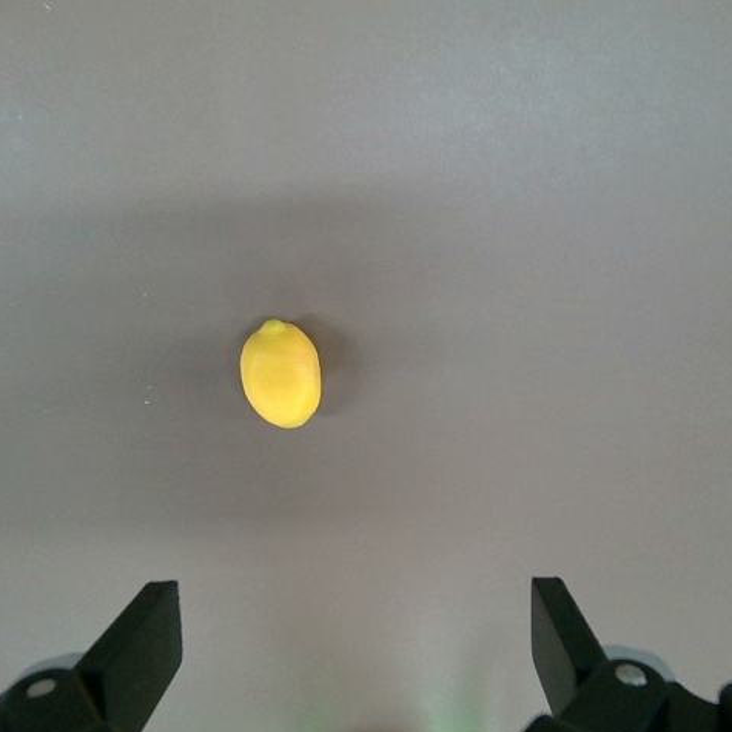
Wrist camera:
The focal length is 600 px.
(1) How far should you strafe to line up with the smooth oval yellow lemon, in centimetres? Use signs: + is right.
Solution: -7.6
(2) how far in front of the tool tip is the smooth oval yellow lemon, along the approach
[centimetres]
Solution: 30.8
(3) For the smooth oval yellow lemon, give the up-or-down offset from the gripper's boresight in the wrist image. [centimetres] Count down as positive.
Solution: -3.3
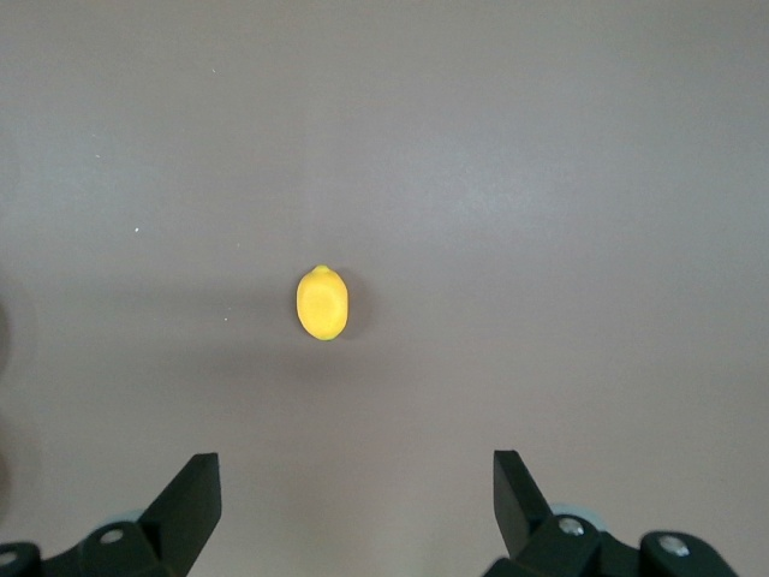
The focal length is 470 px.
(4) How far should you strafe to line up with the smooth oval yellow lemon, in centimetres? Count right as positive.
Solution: -6.3
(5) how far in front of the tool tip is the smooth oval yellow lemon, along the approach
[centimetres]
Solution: 38.8
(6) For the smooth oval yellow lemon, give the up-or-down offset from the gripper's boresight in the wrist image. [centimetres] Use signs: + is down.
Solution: -1.1
